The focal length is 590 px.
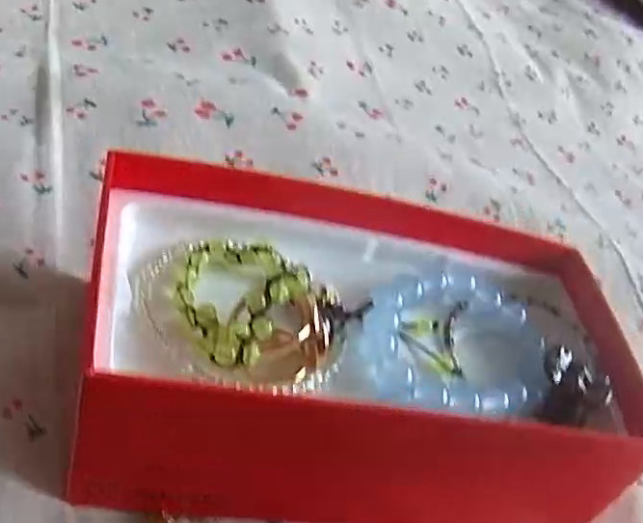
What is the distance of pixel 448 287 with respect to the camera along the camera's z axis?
9.77 inches

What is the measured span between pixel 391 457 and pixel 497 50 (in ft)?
1.330

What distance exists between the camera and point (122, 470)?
0.565ft

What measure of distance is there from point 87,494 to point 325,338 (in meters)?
0.078

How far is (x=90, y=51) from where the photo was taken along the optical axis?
1.144 feet

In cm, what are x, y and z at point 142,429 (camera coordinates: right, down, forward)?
(-4.2, 4.0, 16.2)

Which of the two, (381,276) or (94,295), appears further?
(381,276)

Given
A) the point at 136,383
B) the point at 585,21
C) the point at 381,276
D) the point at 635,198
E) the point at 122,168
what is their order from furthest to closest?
the point at 585,21, the point at 635,198, the point at 381,276, the point at 122,168, the point at 136,383

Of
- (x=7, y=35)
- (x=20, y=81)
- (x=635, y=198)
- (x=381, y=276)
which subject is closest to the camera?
(x=381, y=276)

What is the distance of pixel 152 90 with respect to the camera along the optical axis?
32.1 cm

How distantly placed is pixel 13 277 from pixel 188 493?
10.0 cm

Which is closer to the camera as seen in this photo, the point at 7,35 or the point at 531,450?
the point at 531,450

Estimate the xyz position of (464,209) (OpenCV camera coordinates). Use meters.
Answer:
(0.072, -0.027, 0.353)

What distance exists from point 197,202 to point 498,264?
11.5 cm

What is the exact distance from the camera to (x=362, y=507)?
0.655ft

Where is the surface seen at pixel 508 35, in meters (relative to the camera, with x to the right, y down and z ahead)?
(0.154, -0.183, 0.539)

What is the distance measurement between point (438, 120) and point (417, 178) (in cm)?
9.3

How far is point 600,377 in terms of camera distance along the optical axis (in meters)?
0.230

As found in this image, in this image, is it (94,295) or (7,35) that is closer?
(94,295)

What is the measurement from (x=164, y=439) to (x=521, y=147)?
352 millimetres

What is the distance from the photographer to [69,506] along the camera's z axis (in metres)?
0.177

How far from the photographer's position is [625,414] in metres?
0.225

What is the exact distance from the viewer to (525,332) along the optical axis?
247mm
